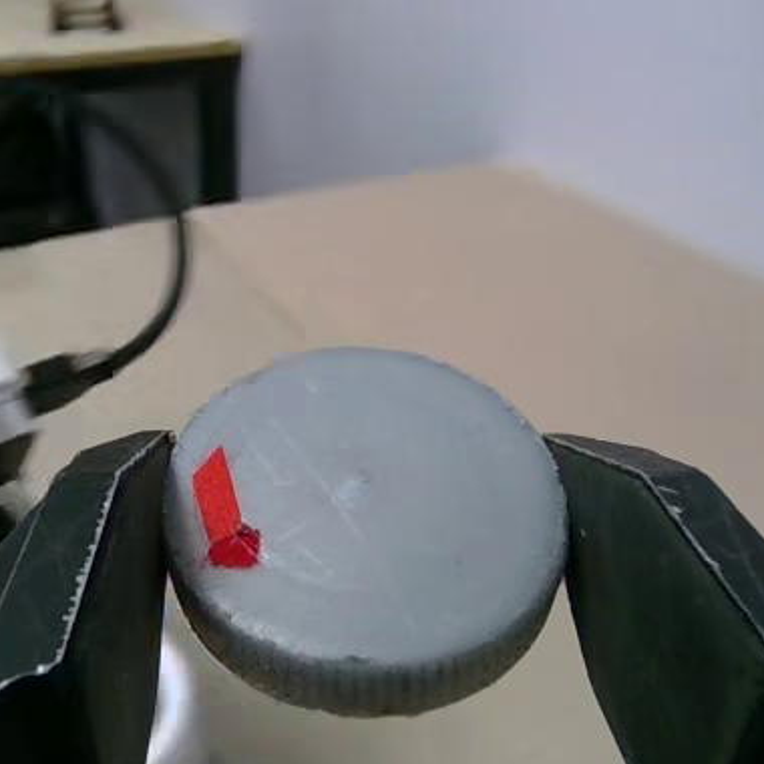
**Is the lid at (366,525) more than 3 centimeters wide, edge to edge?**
Yes

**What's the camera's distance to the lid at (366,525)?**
Around 87 millimeters

